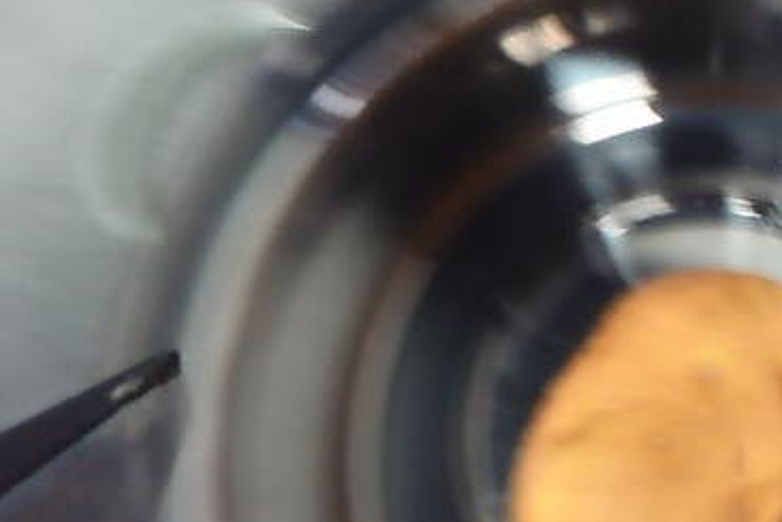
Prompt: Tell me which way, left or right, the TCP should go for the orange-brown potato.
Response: right

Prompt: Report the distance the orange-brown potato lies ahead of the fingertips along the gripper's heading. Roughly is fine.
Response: 5 centimeters

